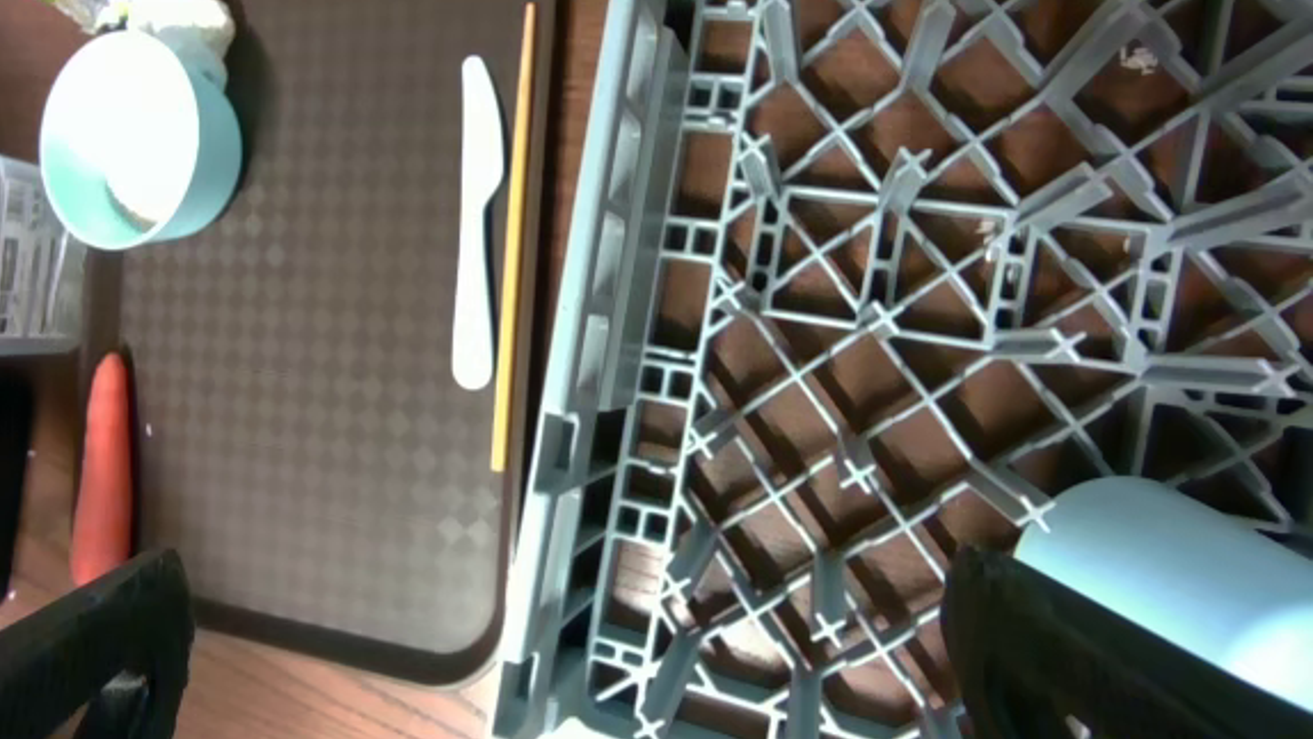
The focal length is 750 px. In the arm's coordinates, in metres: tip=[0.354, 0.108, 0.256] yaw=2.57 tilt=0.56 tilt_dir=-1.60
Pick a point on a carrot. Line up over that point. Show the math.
Carrot: at (106, 493)
Where the gripper would land: (753, 439)
Gap right in the image ~ -0.376 m
Gap up in the image ~ -0.043 m
Image right, in the arm's axes = (cos(yaw), sin(yaw)) = (cos(2.57), sin(2.57)) = (-0.841, 0.541)
Image up, in the arm's axes = (-sin(yaw), cos(yaw)) = (-0.541, -0.841)
Move = gap right * image right + gap up * image up = -0.376 * (-0.841, 0.541) + (-0.043) * (-0.541, -0.841) = (0.339, -0.167) m
Target = tip + move = (0.354, 0.108) + (0.339, -0.167) = (0.693, -0.059) m
Length of the move = sqrt(0.339**2 + (-0.167)**2) = 0.378 m
Lined up before moving (within 0.02 m)? 0.378 >= 0.02, so no
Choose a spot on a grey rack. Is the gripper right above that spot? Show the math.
Grey rack: at (701, 650)
Where the gripper would land: (753, 439)
Gap right in the image ~ -0.025 m
Gap up in the image ~ -0.099 m
Image right, in the arm's axes = (cos(yaw), sin(yaw)) = (cos(2.57), sin(2.57)) = (-0.841, 0.541)
Image up, in the arm's axes = (-sin(yaw), cos(yaw)) = (-0.541, -0.841)
Move = gap right * image right + gap up * image up = -0.025 * (-0.841, 0.541) + (-0.099) * (-0.541, -0.841) = (0.075, 0.070) m
Target = tip + move = (0.354, 0.108) + (0.075, 0.070) = (0.429, 0.178) m
Length of the move = sqrt(0.075**2 + 0.070**2) = 0.103 m
Lined up (within 0.02 m)? 0.103 >= 0.02, so no
